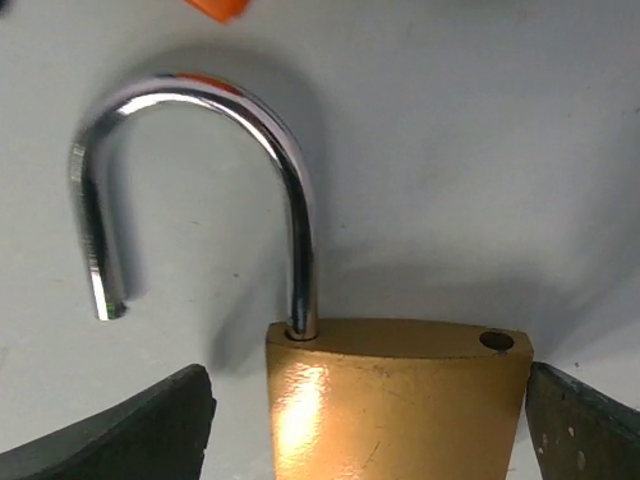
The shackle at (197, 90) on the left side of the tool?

yes

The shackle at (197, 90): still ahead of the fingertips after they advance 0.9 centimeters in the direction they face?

yes

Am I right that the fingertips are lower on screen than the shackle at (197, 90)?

yes

